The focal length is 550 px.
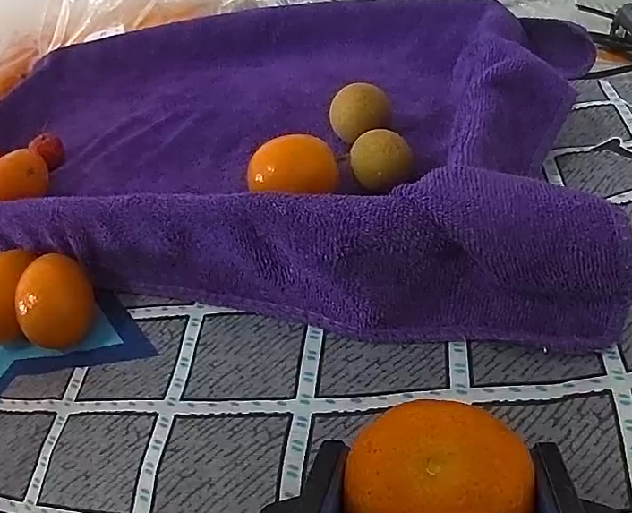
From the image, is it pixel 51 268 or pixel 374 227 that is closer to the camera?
pixel 374 227

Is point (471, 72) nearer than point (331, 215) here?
No

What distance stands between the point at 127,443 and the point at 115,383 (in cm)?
2.7

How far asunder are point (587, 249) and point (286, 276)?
8.7 cm

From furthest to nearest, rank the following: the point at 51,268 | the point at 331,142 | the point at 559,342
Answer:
the point at 331,142 → the point at 51,268 → the point at 559,342

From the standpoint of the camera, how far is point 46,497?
0.463 feet

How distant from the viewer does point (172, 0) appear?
0.414m

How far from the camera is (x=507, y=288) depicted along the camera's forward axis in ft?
0.454

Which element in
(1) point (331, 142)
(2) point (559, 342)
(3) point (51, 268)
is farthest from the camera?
(1) point (331, 142)

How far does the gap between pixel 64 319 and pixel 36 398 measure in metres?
0.030

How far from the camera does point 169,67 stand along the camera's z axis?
359 mm

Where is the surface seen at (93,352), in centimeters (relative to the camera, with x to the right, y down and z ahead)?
(-8.1, 3.1, 18.5)

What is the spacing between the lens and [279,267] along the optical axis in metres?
0.166

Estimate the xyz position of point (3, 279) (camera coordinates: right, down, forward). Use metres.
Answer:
(-0.123, 0.005, 0.190)

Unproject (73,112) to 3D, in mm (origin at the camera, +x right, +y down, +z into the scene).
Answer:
(-174, -103, 355)

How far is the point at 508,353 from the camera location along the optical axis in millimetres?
145

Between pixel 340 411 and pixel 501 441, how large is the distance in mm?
56

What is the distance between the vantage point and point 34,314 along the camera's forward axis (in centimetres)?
17.6

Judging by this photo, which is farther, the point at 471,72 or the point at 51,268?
the point at 471,72

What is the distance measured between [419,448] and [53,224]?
0.163 meters

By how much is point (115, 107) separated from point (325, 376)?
268mm

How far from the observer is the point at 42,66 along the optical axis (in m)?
0.372

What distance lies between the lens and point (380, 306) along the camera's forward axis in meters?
0.155
